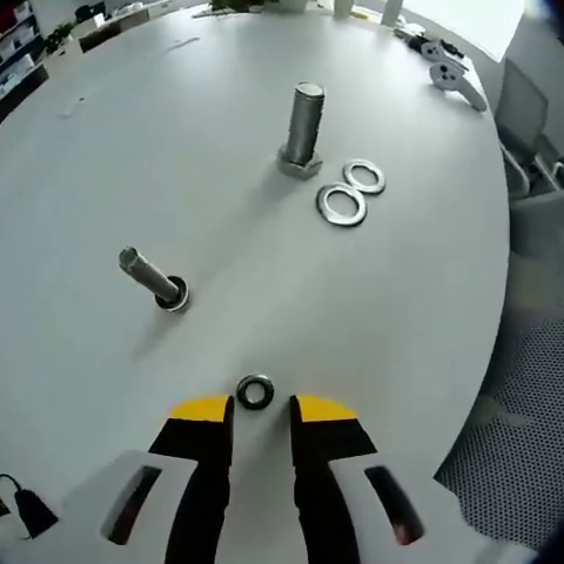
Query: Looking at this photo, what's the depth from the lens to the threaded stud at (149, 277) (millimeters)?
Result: 96 mm
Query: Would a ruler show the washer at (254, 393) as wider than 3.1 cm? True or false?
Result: false
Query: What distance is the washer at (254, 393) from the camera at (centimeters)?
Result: 12.5 cm
